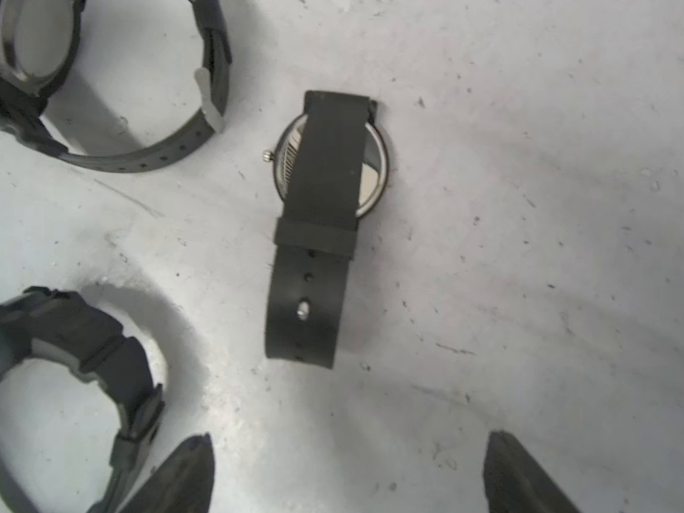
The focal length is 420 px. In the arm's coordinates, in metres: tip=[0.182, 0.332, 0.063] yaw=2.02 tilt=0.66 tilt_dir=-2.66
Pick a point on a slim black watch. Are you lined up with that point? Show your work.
Slim black watch: at (321, 210)
Going straight down, the gripper lands at: (350, 412)
Offset right in the image ≈ -0.008 m
Offset up in the image ≈ 0.055 m
Image right, in the arm's axes = (cos(yaw), sin(yaw)) = (cos(2.02), sin(2.02)) = (-0.434, 0.901)
Image up, in the arm's axes = (-sin(yaw), cos(yaw)) = (-0.901, -0.434)
Move = offset right × image right + offset up × image up = -0.008 × (-0.434, 0.901) + 0.055 × (-0.901, -0.434) = (-0.046, -0.031) m
Target = tip + move = (0.182, 0.332) + (-0.046, -0.031) = (0.136, 0.301) m
Length of the move = √((-0.046)² + (-0.031)²) = 0.055 m
Lined up (within 0.02 m)? 0.055 ≥ 0.02, so no
